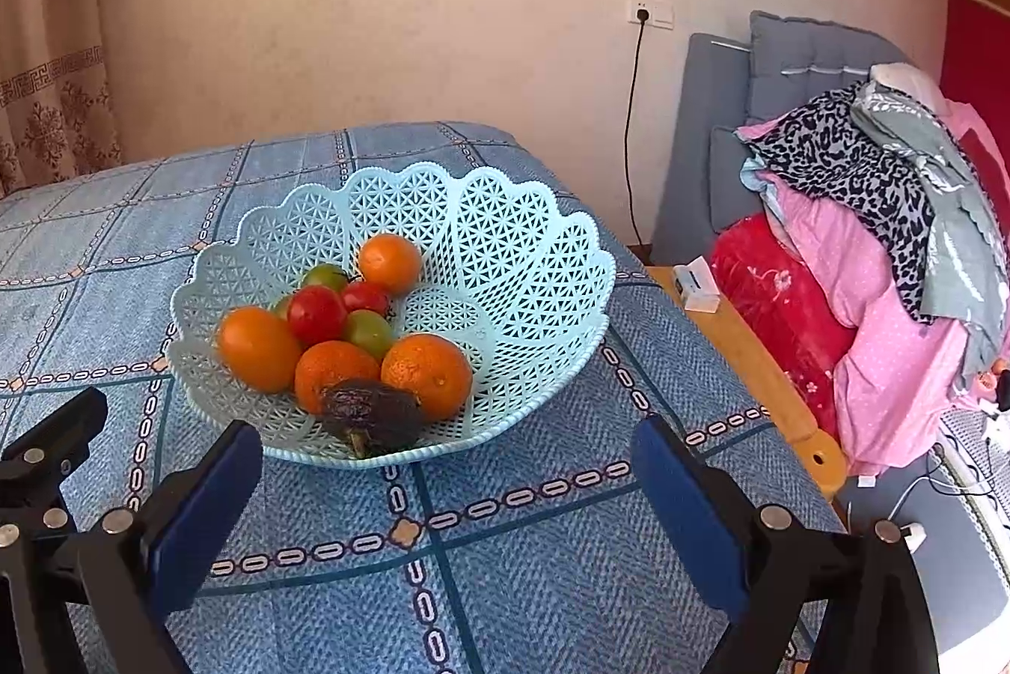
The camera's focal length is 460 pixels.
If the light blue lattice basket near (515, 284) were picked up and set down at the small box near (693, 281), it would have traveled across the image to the right.
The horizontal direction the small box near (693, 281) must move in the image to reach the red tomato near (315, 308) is left.
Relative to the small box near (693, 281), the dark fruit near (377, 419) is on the left in the image.
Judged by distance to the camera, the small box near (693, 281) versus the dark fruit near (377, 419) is farther.
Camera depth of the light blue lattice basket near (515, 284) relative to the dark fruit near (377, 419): farther.
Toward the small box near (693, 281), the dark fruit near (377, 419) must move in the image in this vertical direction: up.
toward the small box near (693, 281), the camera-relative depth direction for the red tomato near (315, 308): farther
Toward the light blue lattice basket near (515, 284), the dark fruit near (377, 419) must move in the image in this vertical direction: up.
